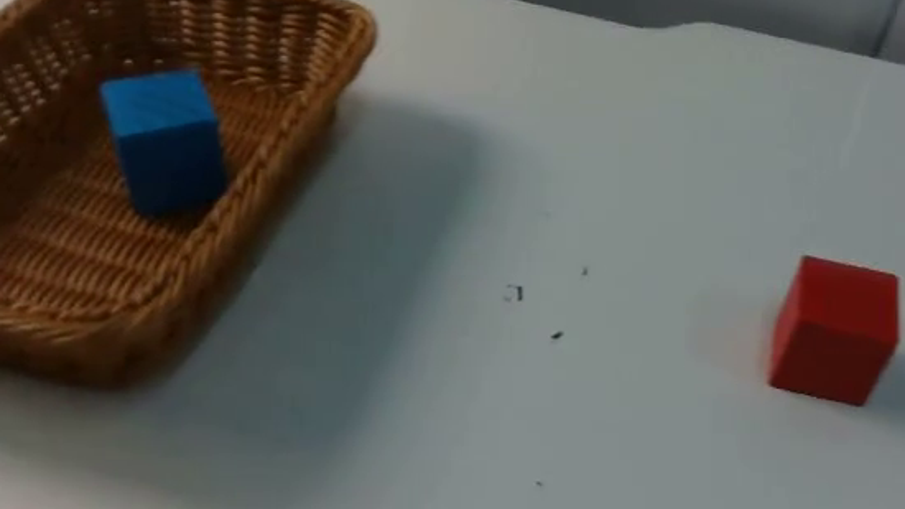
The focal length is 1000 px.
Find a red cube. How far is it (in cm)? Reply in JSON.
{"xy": [835, 338], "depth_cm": 47.9}
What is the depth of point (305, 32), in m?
0.61
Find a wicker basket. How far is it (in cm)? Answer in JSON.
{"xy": [107, 289], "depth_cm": 50.5}
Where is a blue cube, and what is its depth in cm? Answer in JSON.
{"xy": [162, 116], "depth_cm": 51.3}
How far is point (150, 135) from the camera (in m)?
0.51
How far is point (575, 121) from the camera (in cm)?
65.6
